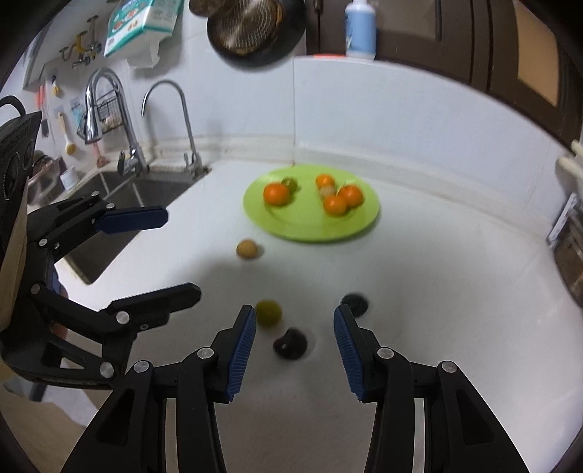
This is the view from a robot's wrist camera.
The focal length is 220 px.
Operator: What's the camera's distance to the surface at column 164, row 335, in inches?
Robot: 8.1 in.
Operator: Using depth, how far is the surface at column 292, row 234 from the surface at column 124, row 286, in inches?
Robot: 10.0 in.
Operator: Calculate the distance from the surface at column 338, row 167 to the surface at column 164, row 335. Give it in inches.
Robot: 17.2 in.
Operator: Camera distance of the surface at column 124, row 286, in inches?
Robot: 9.8 in.
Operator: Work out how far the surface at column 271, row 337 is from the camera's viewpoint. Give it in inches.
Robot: 8.3 in.
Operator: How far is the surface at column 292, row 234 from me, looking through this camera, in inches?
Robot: 11.5 in.
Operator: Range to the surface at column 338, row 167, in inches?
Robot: 17.8 in.
